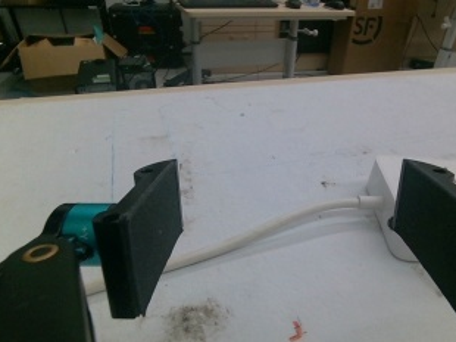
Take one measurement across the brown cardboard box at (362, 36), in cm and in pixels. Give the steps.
True size ≈ 60.8 cm
Endpoints: (334, 36), (406, 36)
Apparent size = 406 - 334 = 72 px
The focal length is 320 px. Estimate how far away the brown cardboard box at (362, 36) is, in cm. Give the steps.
Depth = focal length · true size / apparent size = 320 · 60.8 / 72 = 270.2 cm
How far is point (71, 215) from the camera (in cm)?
7.8
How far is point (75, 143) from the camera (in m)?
0.313
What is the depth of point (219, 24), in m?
2.401
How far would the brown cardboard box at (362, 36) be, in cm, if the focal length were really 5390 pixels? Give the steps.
Depth = focal length · true size / apparent size = 5390 · 60.8 / 72 = 4551.6 cm
